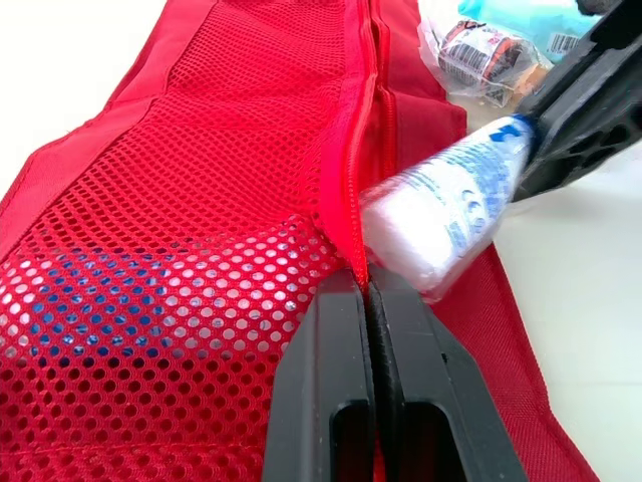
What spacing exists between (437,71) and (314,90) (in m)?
0.072

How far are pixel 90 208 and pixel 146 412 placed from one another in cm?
7.1

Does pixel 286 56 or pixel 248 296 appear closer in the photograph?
pixel 248 296

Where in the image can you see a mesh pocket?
(181, 231)

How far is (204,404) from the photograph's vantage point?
0.286 feet

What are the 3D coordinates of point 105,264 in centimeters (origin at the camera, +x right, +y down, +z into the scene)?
(-5.9, 0.6, 10.6)

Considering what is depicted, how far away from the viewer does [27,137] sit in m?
0.189

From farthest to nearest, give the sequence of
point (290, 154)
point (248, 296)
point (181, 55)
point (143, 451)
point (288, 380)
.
point (181, 55), point (290, 154), point (248, 296), point (143, 451), point (288, 380)

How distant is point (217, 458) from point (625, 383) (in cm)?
11.6

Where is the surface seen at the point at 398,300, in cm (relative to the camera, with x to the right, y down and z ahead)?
(1.4, 1.1, 7.2)

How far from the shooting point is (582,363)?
0.393 feet

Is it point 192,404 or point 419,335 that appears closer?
point 419,335

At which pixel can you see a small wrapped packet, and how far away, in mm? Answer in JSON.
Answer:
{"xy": [483, 60], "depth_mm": 192}

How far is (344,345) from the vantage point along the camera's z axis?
0.064m

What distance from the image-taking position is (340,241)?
10.4cm

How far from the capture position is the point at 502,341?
0.416ft

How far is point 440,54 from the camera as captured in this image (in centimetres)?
20.6

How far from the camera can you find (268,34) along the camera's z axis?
21.2 cm

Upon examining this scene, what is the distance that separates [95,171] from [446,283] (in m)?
0.125

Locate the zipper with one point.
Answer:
(347, 130)
